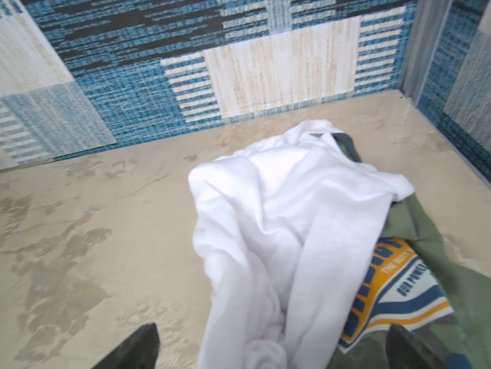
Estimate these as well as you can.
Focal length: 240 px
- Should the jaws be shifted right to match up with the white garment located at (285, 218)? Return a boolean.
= true
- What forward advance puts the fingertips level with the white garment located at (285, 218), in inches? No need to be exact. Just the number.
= 5
